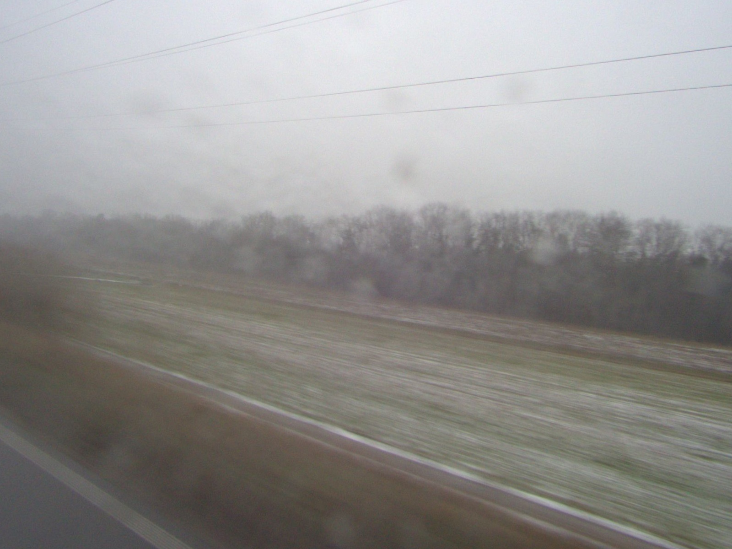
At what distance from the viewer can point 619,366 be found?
39.5m

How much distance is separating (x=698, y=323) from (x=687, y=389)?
58.7 meters

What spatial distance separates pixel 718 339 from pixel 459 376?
73.9 meters

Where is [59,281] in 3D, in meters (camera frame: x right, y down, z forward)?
(-8.43, 0.19, 12.60)

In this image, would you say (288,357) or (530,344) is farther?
(530,344)

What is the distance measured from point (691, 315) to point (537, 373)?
66.2 metres

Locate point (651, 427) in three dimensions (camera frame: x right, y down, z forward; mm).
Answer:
(12822, 6589, 19825)

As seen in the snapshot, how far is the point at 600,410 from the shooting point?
72.3ft

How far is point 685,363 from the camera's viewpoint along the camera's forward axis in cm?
4645

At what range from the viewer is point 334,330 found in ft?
135

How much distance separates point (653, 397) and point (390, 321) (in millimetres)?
34315

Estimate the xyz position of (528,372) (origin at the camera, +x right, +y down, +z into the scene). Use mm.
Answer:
(10994, 6400, 30159)

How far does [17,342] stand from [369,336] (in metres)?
33.9

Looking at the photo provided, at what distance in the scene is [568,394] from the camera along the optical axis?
2484cm

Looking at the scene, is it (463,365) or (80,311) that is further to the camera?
(463,365)

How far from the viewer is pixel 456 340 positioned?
44.9 m

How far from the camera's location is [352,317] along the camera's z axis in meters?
56.4

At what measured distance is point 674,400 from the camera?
86.3ft

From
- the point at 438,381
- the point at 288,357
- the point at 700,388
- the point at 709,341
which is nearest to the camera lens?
the point at 438,381

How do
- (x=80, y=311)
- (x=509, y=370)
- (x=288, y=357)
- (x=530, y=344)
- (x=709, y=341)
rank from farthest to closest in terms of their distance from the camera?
1. (x=709, y=341)
2. (x=530, y=344)
3. (x=509, y=370)
4. (x=288, y=357)
5. (x=80, y=311)

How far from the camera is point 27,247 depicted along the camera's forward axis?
40.7ft

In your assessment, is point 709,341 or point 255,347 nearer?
point 255,347

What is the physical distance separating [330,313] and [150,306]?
2257 cm
